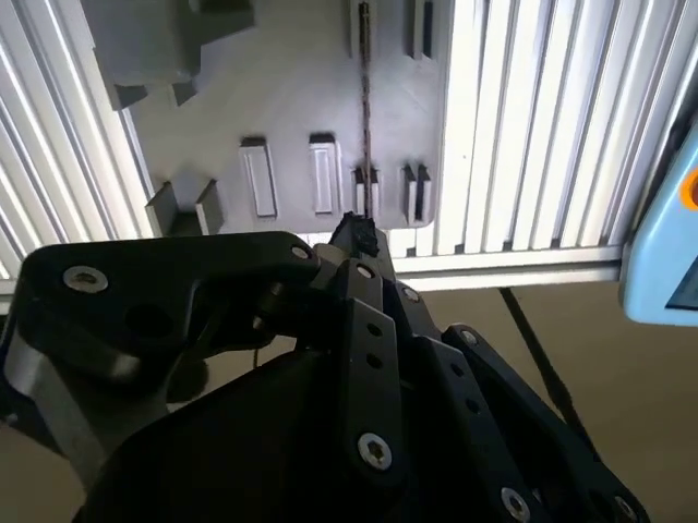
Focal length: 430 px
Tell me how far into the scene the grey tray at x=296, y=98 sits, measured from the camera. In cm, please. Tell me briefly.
Approximately 28.1 centimetres.
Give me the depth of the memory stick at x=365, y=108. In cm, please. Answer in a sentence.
I'd say 28.4 centimetres.
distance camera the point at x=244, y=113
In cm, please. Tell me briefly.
Roughly 28.5 centimetres from the viewpoint.
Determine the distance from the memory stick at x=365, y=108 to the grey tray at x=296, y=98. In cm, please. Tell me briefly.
~4.6 centimetres
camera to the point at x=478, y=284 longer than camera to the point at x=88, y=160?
yes
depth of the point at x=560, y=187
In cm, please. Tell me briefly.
32.6 centimetres from the camera.
